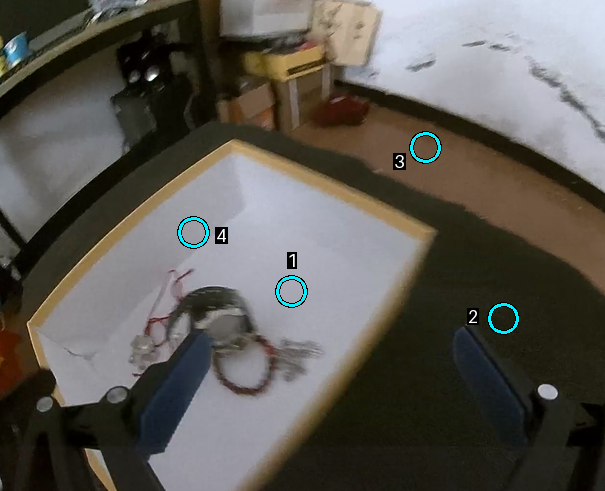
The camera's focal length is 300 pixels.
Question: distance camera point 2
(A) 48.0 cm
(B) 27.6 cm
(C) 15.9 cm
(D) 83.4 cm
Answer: (B) 27.6 cm

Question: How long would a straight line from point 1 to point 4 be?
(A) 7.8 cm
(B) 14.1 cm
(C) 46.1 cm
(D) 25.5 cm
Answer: (B) 14.1 cm

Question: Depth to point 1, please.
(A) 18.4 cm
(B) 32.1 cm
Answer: (B) 32.1 cm

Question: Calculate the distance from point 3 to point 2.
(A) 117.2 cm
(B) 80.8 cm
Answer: (A) 117.2 cm

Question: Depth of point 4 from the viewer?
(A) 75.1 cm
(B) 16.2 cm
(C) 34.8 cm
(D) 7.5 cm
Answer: (C) 34.8 cm

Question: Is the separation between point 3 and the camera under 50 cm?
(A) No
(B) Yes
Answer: (A) No

